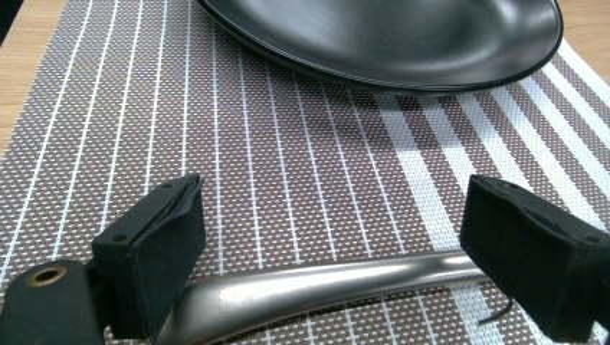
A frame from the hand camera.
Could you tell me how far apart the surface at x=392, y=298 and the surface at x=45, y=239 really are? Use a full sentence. The straight-line distance between the surface at x=392, y=298 and the surface at x=45, y=239 is 0.116m.
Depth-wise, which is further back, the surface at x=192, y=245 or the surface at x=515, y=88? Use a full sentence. Between the surface at x=192, y=245 and the surface at x=515, y=88, the object deeper in the scene is the surface at x=515, y=88.
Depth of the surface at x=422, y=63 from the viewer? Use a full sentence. The z-distance from the camera to the surface at x=422, y=63 is 0.164m.
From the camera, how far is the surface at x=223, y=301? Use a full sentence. The estimated depth of the surface at x=223, y=301 from the camera is 0.091m.
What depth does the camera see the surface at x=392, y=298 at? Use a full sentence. From where the picture was taken, the surface at x=392, y=298 is about 0.104m away.
